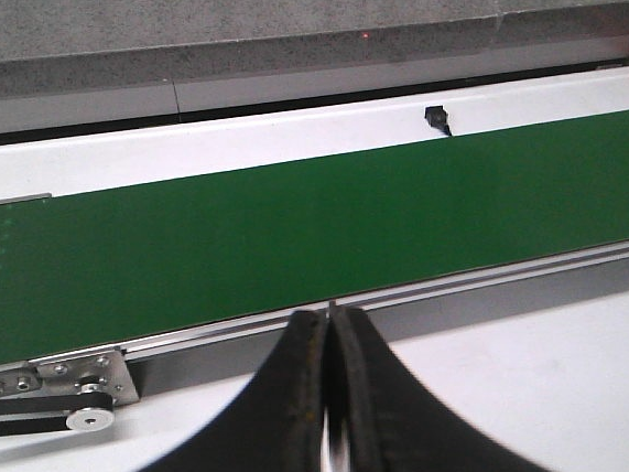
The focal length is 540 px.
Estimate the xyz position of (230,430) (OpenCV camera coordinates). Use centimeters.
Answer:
(-1.1, 2.5, 7.2)

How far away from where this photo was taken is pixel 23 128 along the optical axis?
0.594m

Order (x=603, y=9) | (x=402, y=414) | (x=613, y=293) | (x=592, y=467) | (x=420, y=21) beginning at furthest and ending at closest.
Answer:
(x=603, y=9)
(x=420, y=21)
(x=613, y=293)
(x=592, y=467)
(x=402, y=414)

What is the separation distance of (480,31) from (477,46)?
0.020 meters

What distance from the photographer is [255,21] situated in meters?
0.586

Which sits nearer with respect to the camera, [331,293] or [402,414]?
[402,414]

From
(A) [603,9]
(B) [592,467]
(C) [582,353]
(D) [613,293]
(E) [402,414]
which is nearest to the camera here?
(E) [402,414]

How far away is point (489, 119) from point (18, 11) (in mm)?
542

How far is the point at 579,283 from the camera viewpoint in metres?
0.464

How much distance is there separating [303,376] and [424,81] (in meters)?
0.628

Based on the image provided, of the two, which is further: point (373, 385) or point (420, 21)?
point (420, 21)

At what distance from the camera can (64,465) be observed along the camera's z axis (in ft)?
1.190

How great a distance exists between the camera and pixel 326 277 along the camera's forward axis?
1.242ft

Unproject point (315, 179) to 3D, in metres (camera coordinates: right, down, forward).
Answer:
(0.001, -0.047, 0.448)

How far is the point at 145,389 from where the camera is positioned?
0.399 m

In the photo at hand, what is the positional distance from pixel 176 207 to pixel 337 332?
0.340 meters

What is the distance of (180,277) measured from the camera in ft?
1.245

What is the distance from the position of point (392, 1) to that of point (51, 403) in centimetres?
53.3

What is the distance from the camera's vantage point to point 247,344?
0.425 m

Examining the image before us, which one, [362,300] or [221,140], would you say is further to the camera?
[221,140]

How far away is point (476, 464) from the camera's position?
6.4 cm

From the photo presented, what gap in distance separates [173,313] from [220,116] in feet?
1.096

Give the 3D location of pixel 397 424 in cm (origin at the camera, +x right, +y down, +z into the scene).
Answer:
(1.1, 2.5, 7.3)
